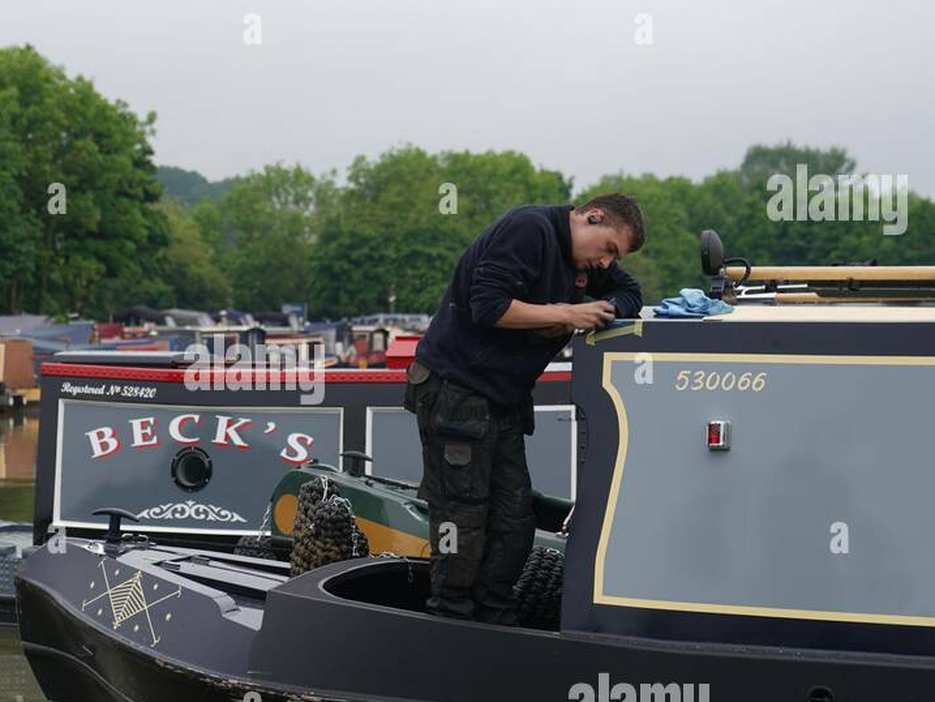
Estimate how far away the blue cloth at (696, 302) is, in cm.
597.7
